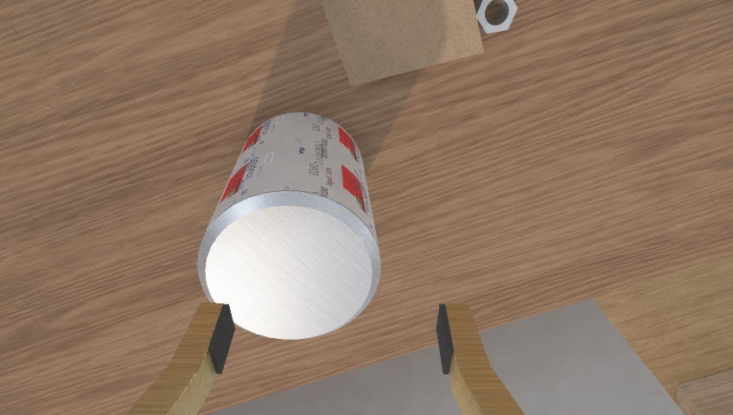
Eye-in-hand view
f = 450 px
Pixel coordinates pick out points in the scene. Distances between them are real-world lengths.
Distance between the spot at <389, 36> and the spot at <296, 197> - 0.115m
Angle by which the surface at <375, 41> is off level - 22°
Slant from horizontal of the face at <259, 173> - 90°
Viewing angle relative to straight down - 29°
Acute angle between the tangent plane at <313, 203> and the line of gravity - 46°
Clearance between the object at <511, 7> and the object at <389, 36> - 0.004m
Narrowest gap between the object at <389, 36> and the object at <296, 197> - 0.022m
